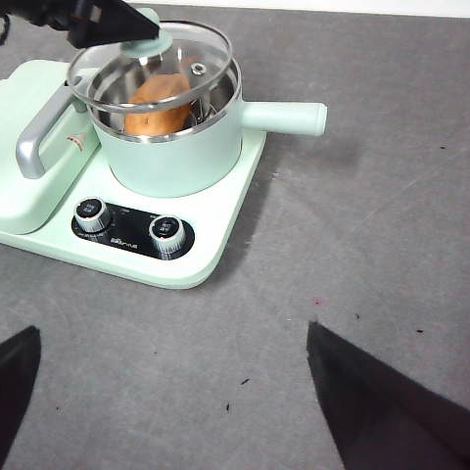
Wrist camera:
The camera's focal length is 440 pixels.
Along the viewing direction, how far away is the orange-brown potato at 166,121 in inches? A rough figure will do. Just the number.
17

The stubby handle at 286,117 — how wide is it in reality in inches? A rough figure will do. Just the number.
1

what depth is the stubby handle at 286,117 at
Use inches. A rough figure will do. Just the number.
17

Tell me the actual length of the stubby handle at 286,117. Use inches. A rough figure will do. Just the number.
3

